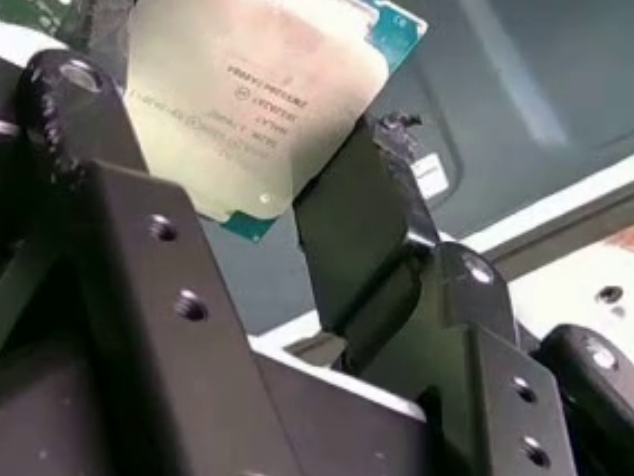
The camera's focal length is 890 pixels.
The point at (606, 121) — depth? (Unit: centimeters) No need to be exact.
23
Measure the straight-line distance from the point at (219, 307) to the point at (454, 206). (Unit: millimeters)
170
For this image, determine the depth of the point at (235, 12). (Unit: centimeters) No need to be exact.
14
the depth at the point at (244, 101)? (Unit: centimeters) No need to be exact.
15
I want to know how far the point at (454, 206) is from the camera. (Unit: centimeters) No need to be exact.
24
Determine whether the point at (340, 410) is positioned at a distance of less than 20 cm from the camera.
yes
